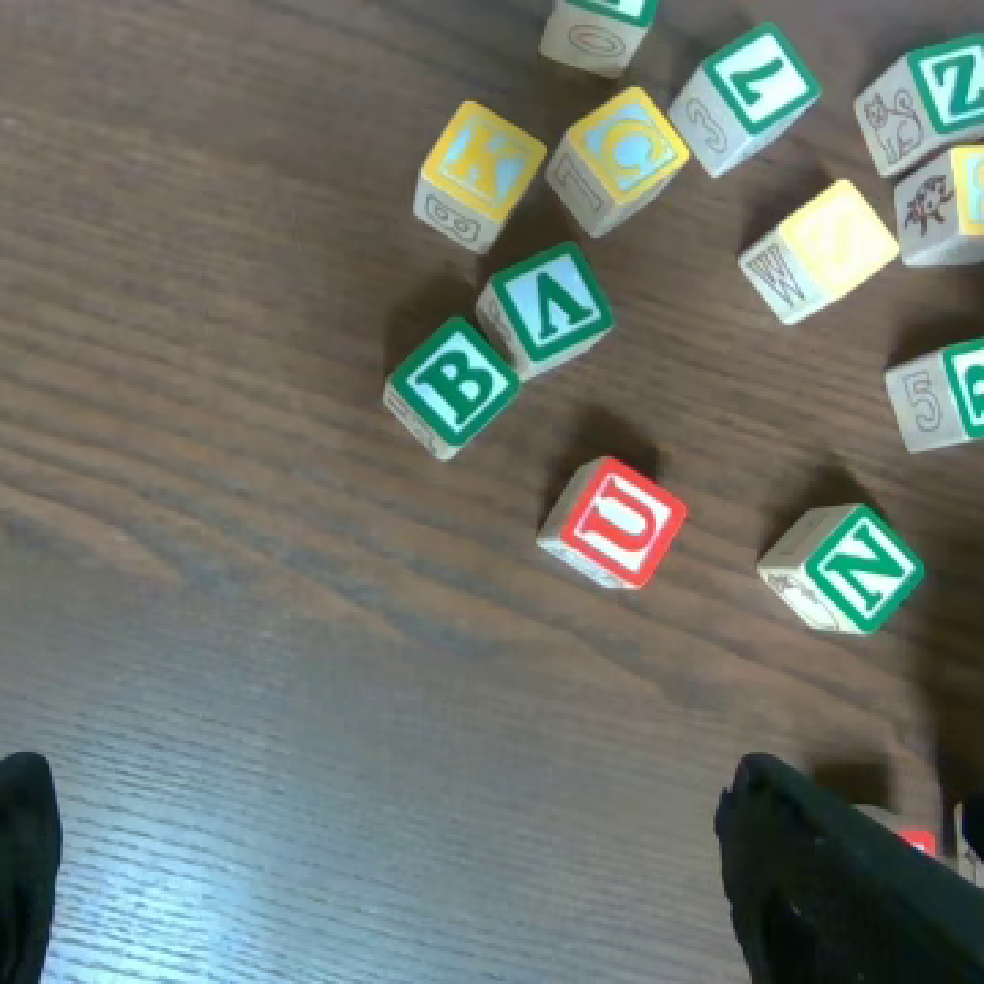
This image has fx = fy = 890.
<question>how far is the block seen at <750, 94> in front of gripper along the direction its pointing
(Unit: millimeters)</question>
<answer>Still 237 millimetres.</answer>
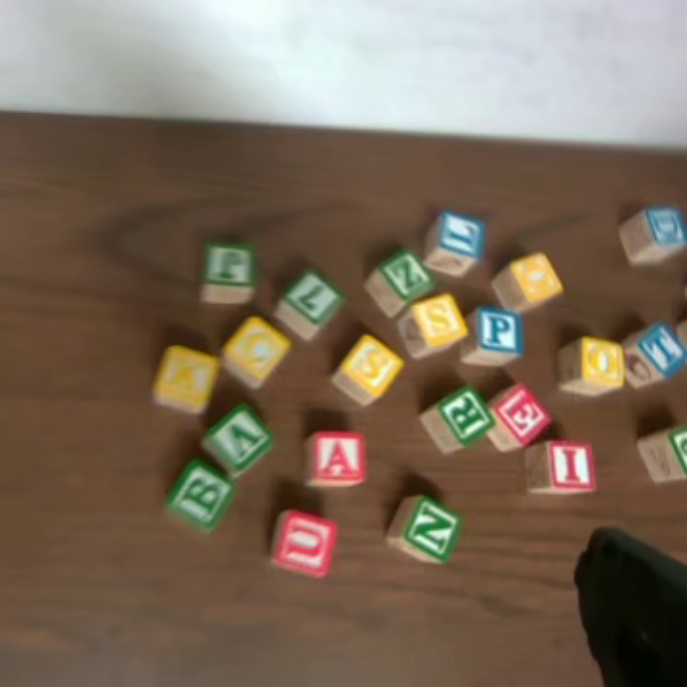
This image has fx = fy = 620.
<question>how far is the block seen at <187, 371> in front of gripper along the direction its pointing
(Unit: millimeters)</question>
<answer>Still 255 millimetres.</answer>
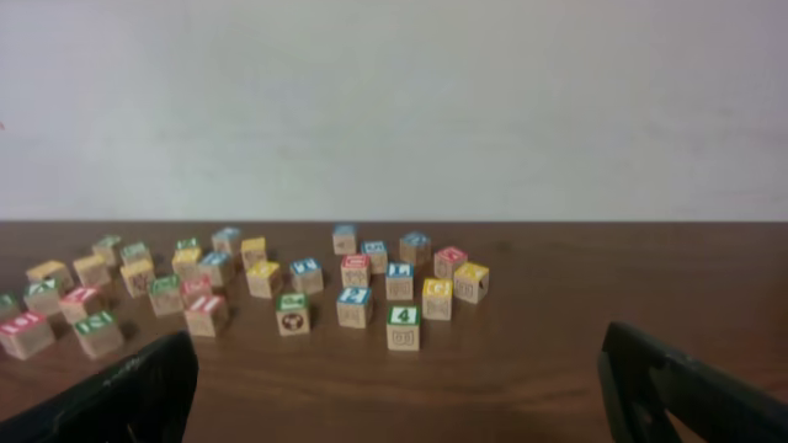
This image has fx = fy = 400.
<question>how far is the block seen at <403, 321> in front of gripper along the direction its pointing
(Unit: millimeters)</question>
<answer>Still 228 millimetres.</answer>
